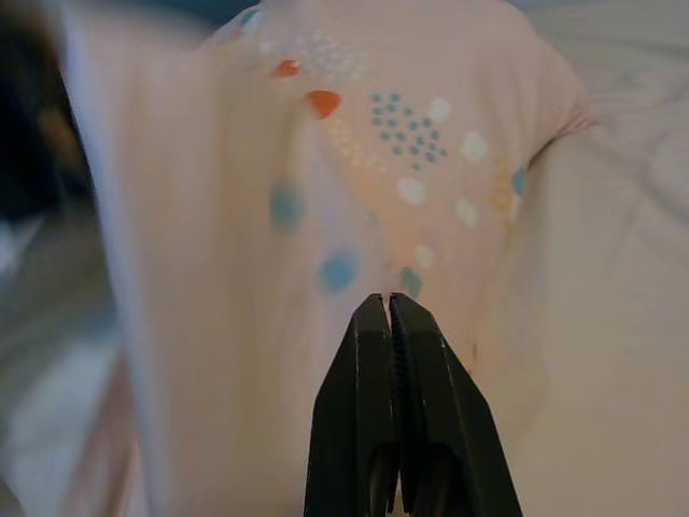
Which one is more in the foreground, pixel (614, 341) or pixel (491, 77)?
Of pixel (614, 341) and pixel (491, 77), the lower depth value goes to pixel (614, 341).

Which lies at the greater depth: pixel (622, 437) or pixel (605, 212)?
Seen from the camera, of pixel (622, 437) and pixel (605, 212) the further one is pixel (605, 212).

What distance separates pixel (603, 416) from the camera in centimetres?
In this image, the depth of pixel (603, 416) is roughly 24.9 cm.

